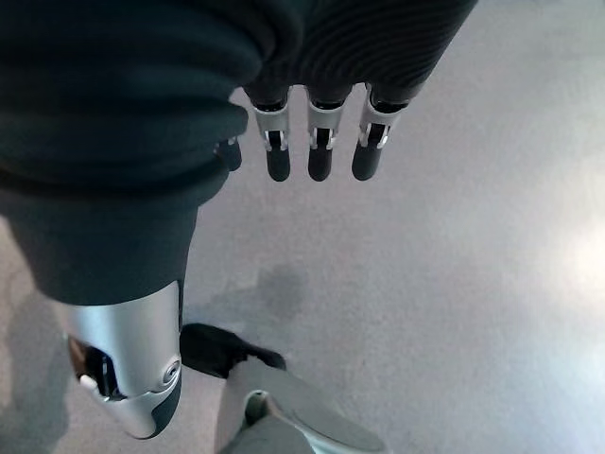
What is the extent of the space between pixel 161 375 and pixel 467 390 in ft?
2.07

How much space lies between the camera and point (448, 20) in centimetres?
7.2

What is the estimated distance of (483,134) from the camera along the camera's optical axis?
2.300 ft

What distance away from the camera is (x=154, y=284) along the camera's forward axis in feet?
0.29

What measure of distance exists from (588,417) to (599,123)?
0.71m

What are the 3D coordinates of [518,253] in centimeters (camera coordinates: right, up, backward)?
(49.0, -2.4, -64.1)

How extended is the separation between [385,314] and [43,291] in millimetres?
564

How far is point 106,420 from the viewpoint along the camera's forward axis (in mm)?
471

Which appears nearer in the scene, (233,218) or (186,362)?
(186,362)

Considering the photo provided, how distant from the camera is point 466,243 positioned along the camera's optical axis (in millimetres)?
628

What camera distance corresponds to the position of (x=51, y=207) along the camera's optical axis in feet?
0.21

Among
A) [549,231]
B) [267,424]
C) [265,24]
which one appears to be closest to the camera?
[265,24]

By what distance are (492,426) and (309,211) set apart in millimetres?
526

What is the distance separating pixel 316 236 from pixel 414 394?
0.34 metres

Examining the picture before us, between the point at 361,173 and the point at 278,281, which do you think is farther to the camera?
the point at 278,281

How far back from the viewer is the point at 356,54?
0.08 metres

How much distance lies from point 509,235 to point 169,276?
0.76m

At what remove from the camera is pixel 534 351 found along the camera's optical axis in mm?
597

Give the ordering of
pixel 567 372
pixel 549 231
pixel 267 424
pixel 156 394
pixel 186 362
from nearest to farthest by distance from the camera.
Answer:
pixel 156 394 → pixel 267 424 → pixel 186 362 → pixel 567 372 → pixel 549 231

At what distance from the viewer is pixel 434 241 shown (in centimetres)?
62.0

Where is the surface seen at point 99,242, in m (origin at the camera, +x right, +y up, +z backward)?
(-0.045, 0.000, -0.071)

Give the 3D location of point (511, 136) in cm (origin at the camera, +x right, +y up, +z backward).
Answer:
(52.9, 24.9, -71.1)

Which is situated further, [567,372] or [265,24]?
[567,372]
